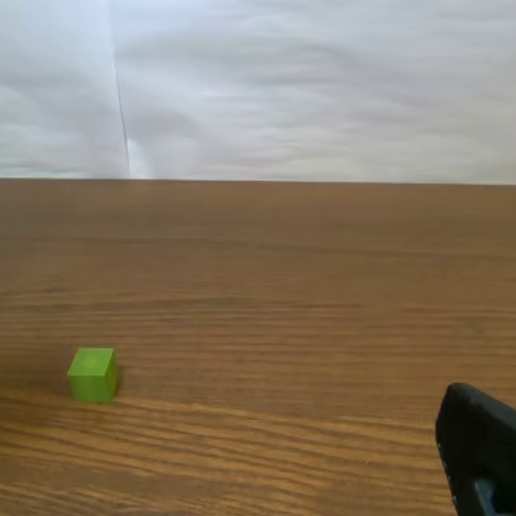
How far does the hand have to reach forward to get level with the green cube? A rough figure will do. 171 millimetres
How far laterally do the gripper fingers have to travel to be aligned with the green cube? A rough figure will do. Left 80 millimetres
